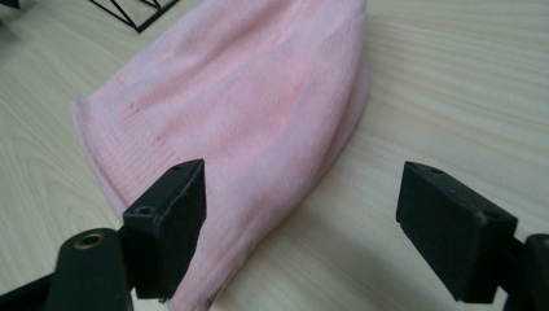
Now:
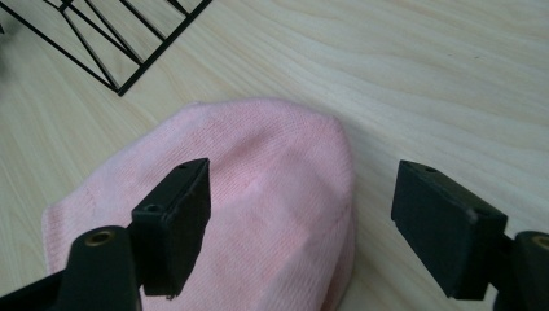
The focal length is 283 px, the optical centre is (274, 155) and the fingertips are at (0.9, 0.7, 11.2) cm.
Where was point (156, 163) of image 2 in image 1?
[193, 31]
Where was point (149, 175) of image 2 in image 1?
[187, 42]
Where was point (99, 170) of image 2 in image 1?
[130, 62]
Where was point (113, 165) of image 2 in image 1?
[146, 52]
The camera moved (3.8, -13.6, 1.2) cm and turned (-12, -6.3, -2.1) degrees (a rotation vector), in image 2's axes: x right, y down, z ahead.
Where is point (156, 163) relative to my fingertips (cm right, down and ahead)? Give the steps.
In image 1: (193, 31)
Lens distortion: small
Without the rotation = (193, 31) rotated by (12, 6.3, 2.1) degrees = (224, -46)
Parallax in y = -46 - 163 = -209 px
Pixels from centre = -46 - 155 = -201 px
Depth = (focal length × move down - pixels from centre × move ahead) / parallax = (283 × (-13.6) - (-201) × 1.2) / (-209) = (-3848.8 - (-241.2)) / (-209) = -3607.6 / (-209) = 17.3 cm
Right of the camera = (x - centre x) × depth / focal length = (156 - 274) × 17.3 / 283 = -7.2 cm
Down from the camera = (y - centre y) × depth / focal length = (163 - 155) × 17.3 / 283 = 0.5 cm
From the fingertips = (right, down, depth) - fingertips = (-7.2, 0.5, 17.3) - (0.9, 0.7, 11.2) = (-8.1, -0.2, 6.1) cm
Between the fingers? no
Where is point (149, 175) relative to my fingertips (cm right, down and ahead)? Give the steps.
In image 1: (187, 42)
Lens distortion: small
Without the rotation = (187, 42) rotated by (12, 6.3, 2.1) degrees = (218, -33)
Parallax in y = -33 - 175 = -208 px
Pixels from centre = -33 - 155 = -188 px
Depth = (focal length × move down - pixels from centre × move ahead) / parallax = (283 × (-13.6) - (-188) × 1.2) / (-208) = (-3848.8 - (-225.6)) / (-208) = -3623.2 / (-208) = 17.4 cm
Right of the camera = (x - centre x) × depth / focal length = (149 - 274) × 17.4 / 283 = -7.7 cm
Down from the camera = (y - centre y) × depth / focal length = (175 - 155) × 17.4 / 283 = 1.2 cm
From the fingertips = (right, down, depth) - fingertips = (-7.7, 1.2, 17.4) - (0.9, 0.7, 11.2) = (-8.6, 0.5, 6.2) cm
Between the fingers? no
